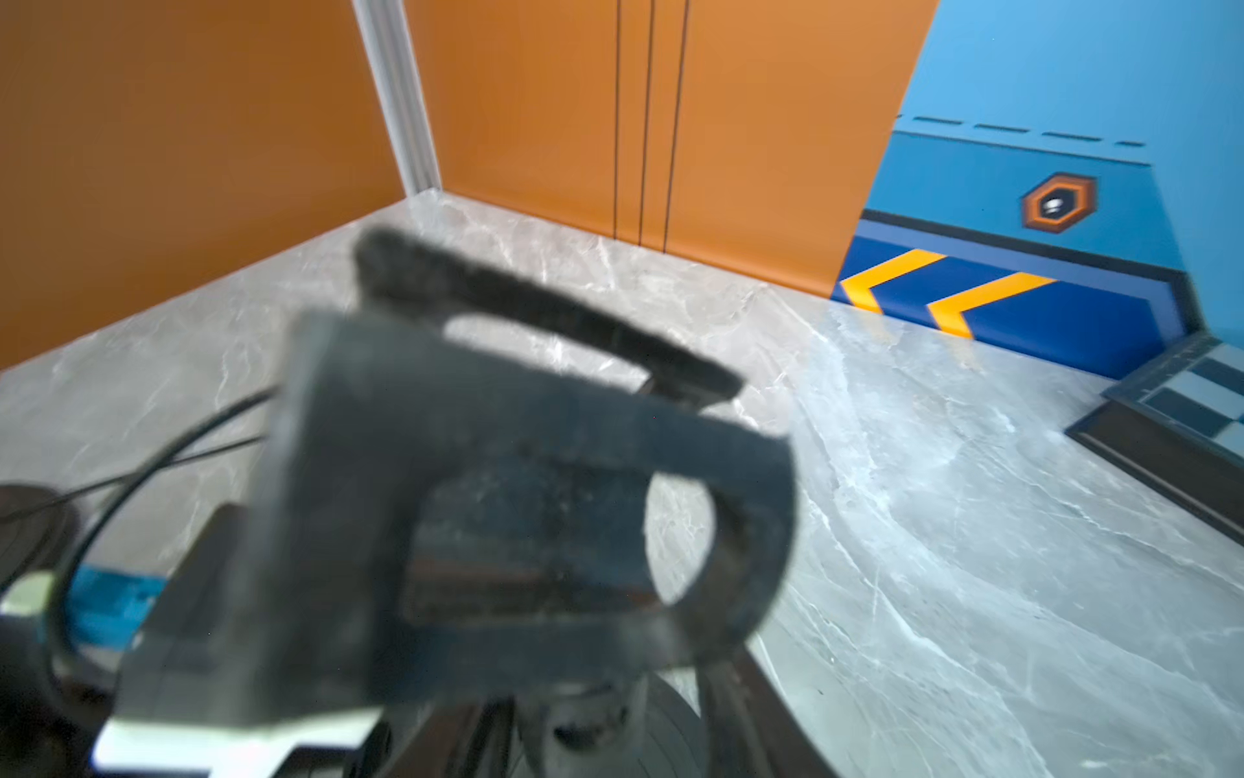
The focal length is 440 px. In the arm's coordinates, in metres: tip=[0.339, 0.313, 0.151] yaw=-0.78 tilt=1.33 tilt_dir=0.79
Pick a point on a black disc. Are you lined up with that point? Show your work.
Black disc: pixel (676, 749)
Where the gripper would land if lowered straight down: (611, 776)
Offset right in the image ≈ 0.027 m
Offset up in the image ≈ 0.006 m
Image right, in the arm's axes = (cos(yaw), sin(yaw)) = (cos(-0.78), sin(-0.78)) = (0.711, -0.703)
Image up, in the arm's axes = (-sin(yaw), cos(yaw)) = (0.703, 0.711)
Move = offset right × image right + offset up × image up = 0.027 × (0.711, -0.703) + 0.006 × (0.703, 0.711) = (0.023, -0.015) m
Goal = tip + move = (0.339, 0.313) + (0.023, -0.015) = (0.362, 0.298) m
Length of the move = √(0.023² + (-0.015)²) = 0.027 m
Lined up (within 0.02 m)? 0.027 ≥ 0.02, so no
